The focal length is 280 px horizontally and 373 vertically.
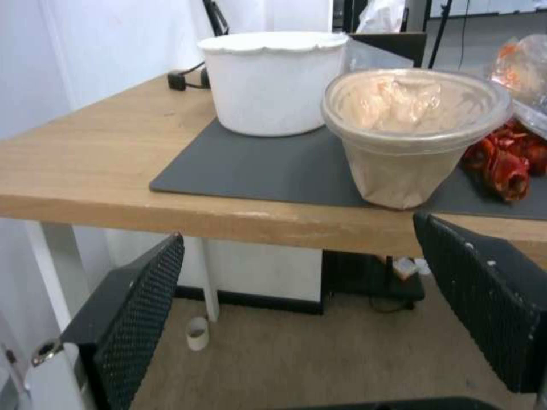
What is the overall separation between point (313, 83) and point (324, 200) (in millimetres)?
160

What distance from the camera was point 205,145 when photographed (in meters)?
0.386

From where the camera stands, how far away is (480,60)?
240.2cm

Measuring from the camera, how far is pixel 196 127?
453 millimetres

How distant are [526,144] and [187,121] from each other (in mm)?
461

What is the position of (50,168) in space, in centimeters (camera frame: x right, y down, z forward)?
(-29.1, -3.8, 35.8)

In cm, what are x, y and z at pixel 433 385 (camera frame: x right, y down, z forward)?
(54.5, 45.5, 93.1)

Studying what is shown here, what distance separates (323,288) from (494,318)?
3.757 feet

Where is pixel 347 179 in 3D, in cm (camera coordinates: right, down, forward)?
(8.0, -2.3, 29.8)

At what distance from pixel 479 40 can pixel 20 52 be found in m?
3.028

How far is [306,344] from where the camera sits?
1.058m

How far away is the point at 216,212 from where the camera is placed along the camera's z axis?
26.3 centimetres

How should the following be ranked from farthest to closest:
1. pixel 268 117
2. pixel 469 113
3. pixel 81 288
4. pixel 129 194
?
pixel 81 288 → pixel 268 117 → pixel 129 194 → pixel 469 113

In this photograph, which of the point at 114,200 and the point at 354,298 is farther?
the point at 354,298

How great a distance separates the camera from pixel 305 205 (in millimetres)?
265

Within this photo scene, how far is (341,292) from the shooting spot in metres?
1.190

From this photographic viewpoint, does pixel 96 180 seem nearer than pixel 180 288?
Yes

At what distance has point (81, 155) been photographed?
1.265 feet

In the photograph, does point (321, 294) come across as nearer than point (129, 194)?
No

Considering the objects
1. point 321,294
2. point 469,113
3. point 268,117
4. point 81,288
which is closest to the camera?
point 469,113

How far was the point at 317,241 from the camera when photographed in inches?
9.90

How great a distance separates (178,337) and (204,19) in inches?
34.62

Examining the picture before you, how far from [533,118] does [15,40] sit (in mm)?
1183
